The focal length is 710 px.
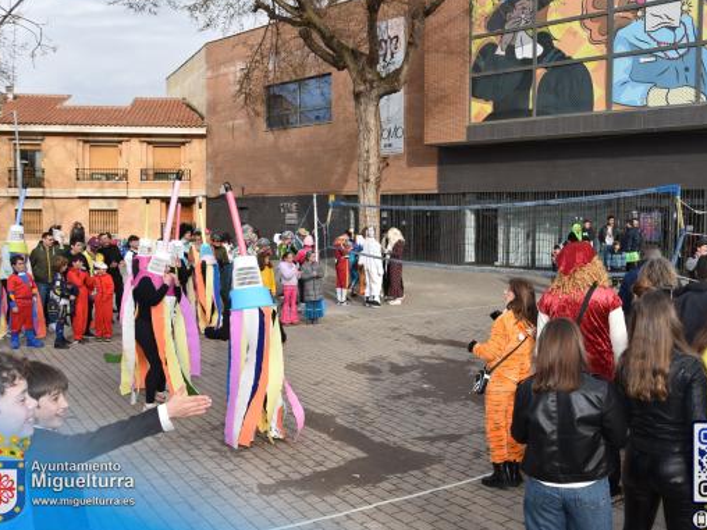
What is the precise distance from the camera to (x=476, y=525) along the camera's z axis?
509 cm

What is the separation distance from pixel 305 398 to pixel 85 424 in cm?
249

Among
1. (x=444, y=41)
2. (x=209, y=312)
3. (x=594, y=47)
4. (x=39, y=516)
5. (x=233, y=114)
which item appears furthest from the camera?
(x=233, y=114)

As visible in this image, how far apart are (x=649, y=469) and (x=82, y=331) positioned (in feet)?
35.2

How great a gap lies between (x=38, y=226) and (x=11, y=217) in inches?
52.4

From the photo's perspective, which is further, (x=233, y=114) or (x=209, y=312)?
(x=233, y=114)

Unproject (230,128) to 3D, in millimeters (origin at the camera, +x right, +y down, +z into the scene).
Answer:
(-6249, -6930, 36385)

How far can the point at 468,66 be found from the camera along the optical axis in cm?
2261

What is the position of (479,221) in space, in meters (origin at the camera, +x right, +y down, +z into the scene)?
(3.50, -1.20, 19.71)

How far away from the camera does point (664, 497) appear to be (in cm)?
358

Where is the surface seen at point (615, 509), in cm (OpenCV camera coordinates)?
(196, 183, 529)

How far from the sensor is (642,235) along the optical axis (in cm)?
1439

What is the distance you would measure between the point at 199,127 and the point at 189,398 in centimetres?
3710

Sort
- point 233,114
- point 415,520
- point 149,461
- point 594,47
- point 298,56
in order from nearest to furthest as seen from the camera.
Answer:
point 415,520, point 149,461, point 594,47, point 298,56, point 233,114

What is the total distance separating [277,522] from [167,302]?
3583mm

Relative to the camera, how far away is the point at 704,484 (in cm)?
353

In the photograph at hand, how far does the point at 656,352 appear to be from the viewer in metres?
3.60

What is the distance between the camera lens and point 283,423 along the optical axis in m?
7.49

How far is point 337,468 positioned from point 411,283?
1441cm

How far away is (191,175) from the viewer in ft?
128

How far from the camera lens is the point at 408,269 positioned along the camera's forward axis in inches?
919

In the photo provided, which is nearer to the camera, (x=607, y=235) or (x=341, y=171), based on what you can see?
(x=607, y=235)
